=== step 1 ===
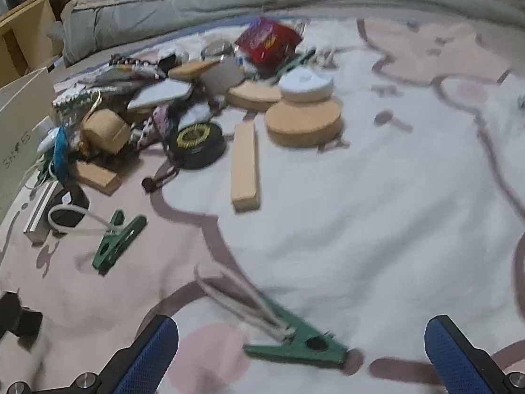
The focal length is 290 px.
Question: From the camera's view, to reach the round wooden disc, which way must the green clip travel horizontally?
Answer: Right

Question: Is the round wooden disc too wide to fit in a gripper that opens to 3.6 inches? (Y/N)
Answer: N

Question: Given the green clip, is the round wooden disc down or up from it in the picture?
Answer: Up

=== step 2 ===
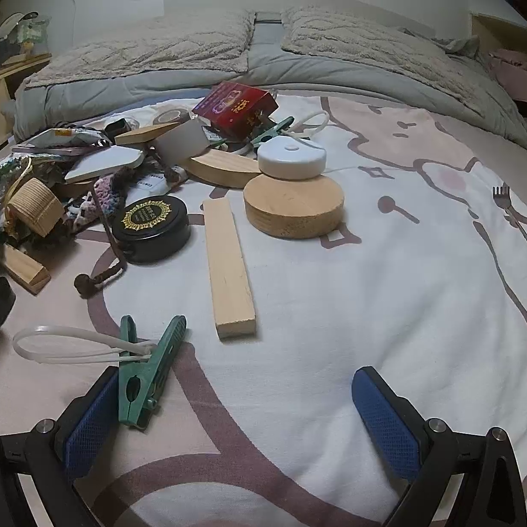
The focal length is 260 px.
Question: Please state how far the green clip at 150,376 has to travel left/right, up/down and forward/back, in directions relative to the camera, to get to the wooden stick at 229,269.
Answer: Right by 1.2 inches, up by 1.7 inches and forward by 1.2 inches

